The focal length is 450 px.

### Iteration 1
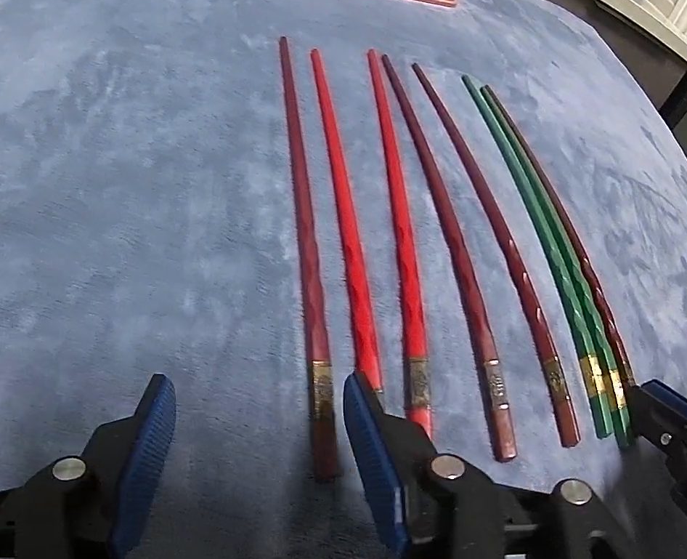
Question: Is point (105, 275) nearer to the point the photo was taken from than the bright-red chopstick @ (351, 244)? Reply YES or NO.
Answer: YES

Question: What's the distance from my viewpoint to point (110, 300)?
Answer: Around 5.6 inches

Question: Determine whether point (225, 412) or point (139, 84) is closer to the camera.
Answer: Point (225, 412)


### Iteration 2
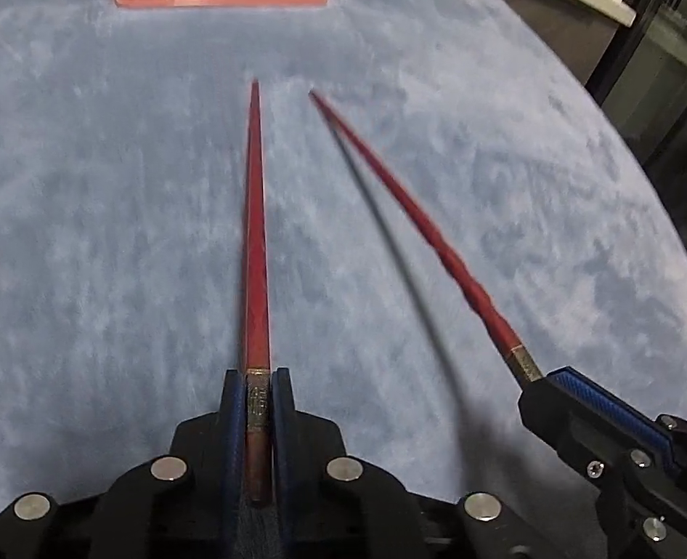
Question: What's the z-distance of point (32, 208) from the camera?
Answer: Around 6.7 inches

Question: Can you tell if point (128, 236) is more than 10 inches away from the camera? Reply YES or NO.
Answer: NO

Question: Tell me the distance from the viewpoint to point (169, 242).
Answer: Around 7.2 inches

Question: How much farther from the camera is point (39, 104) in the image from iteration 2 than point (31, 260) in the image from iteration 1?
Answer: 2.5 inches

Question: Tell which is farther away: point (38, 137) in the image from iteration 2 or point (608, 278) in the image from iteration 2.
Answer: Point (608, 278) in the image from iteration 2

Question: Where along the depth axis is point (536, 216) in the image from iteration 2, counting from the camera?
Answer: Around 10.5 inches

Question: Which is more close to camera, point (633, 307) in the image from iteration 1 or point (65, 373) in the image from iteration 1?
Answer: Point (65, 373) in the image from iteration 1

